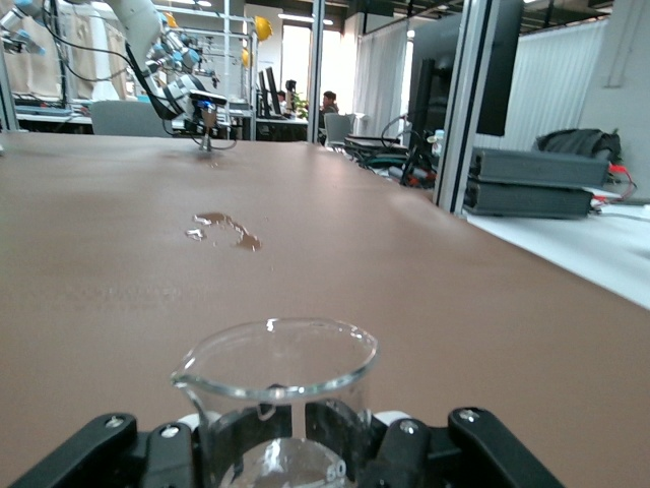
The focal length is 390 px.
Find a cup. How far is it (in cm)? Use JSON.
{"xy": [242, 375], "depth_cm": 14.0}
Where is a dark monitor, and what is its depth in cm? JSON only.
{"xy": [437, 38], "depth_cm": 119.9}
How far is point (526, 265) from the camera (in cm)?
48.8
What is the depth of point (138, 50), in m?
1.10
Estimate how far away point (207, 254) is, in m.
0.45
